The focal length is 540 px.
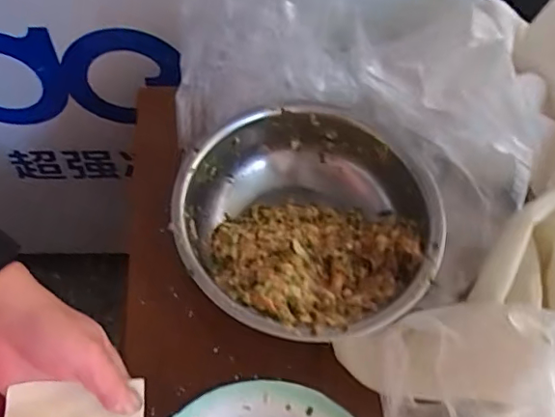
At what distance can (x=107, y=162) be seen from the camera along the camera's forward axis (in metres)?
0.73

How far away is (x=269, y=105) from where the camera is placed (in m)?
0.45

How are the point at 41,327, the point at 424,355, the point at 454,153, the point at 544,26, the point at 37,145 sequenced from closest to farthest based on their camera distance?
the point at 41,327, the point at 424,355, the point at 454,153, the point at 544,26, the point at 37,145

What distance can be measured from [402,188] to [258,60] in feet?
0.53

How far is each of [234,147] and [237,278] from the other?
11.6 cm

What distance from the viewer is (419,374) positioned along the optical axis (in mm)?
374

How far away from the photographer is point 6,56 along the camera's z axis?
55.7 centimetres

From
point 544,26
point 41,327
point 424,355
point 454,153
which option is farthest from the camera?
point 544,26

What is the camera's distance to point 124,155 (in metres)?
0.72

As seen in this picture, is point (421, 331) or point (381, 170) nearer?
point (421, 331)

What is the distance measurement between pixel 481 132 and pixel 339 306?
0.549ft

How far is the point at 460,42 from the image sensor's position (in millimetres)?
385

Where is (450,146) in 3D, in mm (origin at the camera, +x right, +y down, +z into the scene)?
(135, -49, 442)

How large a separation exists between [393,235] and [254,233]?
0.367ft

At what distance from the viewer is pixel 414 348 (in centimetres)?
38.3

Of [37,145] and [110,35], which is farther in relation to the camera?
[37,145]

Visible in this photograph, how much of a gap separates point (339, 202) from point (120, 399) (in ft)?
0.81

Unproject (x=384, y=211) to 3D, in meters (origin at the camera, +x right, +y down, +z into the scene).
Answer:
(0.091, 0.003, 0.474)

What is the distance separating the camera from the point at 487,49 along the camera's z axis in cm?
39.6

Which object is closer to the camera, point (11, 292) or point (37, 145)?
point (11, 292)

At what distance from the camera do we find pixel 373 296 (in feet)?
1.38

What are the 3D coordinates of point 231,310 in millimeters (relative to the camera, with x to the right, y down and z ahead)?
(-32, 71, 371)
